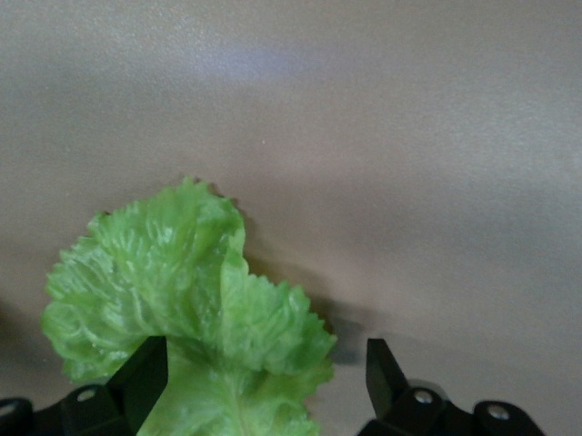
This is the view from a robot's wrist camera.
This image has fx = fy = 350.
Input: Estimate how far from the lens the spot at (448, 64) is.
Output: That's 12.4cm.
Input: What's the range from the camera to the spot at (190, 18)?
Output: Looks like 12.4cm.
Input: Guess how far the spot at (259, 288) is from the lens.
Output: Its depth is about 12.8cm.
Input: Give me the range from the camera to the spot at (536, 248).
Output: It's about 14.1cm away.
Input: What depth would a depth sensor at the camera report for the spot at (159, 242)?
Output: I'd estimate 13.3cm.
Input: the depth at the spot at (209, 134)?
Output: 13.4cm, roughly.
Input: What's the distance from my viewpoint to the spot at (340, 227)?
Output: The spot at (340, 227) sits about 14.2cm away.
